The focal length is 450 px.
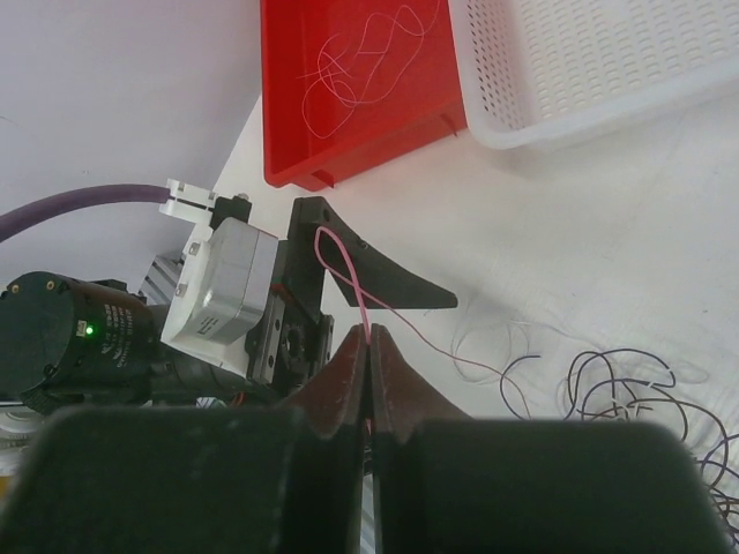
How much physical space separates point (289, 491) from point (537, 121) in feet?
1.622

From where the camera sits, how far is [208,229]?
18.7 cm

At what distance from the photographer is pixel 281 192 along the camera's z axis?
0.659 meters

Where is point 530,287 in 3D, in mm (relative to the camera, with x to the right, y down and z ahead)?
(155, 5, 436)

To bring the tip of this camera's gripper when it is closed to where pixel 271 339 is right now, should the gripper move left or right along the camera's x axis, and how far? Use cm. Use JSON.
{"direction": "left", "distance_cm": 4.9}

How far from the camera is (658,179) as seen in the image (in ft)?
1.294

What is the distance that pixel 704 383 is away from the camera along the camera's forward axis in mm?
348

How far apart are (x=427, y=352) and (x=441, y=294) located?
7.62 inches

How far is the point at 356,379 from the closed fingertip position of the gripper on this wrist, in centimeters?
5.4

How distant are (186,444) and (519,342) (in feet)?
1.412

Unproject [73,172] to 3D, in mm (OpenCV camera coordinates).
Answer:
(-437, -162, 655)

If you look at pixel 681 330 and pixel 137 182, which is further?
pixel 137 182

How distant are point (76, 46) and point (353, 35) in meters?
0.370

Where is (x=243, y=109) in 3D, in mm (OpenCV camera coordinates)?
(-226, -307, 792)

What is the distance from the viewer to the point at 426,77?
54.6 cm

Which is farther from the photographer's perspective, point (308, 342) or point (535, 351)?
point (535, 351)

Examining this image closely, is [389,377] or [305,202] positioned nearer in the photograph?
[389,377]

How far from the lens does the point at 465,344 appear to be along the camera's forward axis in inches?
18.09

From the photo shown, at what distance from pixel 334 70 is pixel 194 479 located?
2.252 feet

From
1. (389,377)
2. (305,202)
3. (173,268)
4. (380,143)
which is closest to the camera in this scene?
(389,377)

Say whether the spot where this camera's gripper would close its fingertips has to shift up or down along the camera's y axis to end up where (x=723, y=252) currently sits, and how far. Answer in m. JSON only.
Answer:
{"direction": "up", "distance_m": 0.042}

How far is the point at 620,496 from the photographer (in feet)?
0.098

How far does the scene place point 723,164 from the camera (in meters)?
0.371

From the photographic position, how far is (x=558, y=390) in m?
0.403

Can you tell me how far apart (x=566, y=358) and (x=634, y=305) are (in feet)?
0.240

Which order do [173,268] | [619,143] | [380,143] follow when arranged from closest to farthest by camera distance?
[619,143] → [380,143] → [173,268]

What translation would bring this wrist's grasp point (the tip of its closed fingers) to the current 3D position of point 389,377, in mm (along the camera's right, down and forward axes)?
(5, 2, -54)
